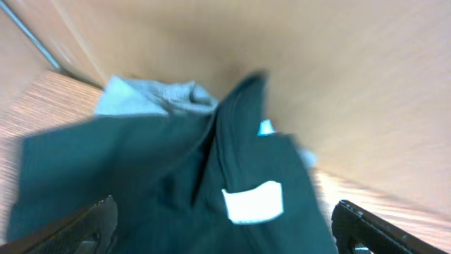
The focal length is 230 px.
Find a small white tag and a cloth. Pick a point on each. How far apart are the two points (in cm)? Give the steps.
Small white tag: at (254, 205), depth ≈ 15.7 cm
Cloth: at (132, 97), depth ≈ 24.3 cm
Offset in the image plane ≈ 14.7 cm
Depth offset = 24.3 − 15.7 = 8.6 cm
Straight-line distance = √(offset in the image plane² + depth offset²) = √(14.7² + 8.6²) = 17.0 cm
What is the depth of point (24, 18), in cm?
28.3
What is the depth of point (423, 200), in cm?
32.8
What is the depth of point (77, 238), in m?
0.071
